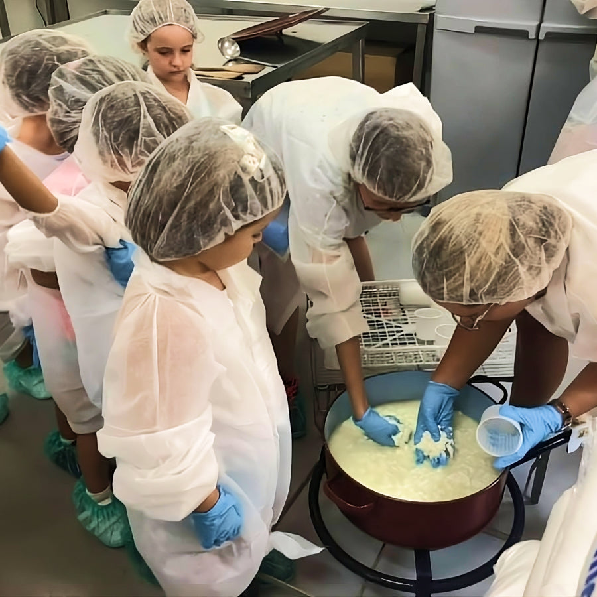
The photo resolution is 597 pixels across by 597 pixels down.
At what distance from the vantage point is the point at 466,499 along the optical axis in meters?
1.08

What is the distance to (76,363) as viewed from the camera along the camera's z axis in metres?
1.34

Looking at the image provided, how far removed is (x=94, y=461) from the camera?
56.5 inches

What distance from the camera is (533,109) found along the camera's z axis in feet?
7.98

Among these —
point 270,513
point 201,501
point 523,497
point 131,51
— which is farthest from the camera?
point 131,51

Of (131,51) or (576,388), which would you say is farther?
(131,51)

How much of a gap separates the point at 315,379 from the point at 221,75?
104 centimetres

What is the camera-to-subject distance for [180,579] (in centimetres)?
110

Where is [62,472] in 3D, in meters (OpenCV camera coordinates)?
(-0.64, 0.47, 1.65)

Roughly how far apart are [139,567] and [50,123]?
3.23 ft

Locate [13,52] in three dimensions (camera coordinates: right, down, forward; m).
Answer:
(-0.64, -0.55, 1.36)

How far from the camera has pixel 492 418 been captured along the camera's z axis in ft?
3.82

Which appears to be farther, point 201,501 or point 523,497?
point 523,497

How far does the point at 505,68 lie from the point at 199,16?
4.50ft

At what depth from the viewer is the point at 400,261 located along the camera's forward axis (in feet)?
8.34

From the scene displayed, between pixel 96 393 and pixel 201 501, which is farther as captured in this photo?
pixel 96 393

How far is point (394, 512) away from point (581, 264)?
0.55 meters

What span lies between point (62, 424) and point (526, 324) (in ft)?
4.00

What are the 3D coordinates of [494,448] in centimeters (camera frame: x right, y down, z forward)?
(39, 30, 120)

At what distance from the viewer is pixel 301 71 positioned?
7.50 ft

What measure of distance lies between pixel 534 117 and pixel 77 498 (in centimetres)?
215

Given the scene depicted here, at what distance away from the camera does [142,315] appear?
862 mm

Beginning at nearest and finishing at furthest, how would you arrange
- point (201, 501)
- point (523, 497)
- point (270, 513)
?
point (201, 501), point (270, 513), point (523, 497)
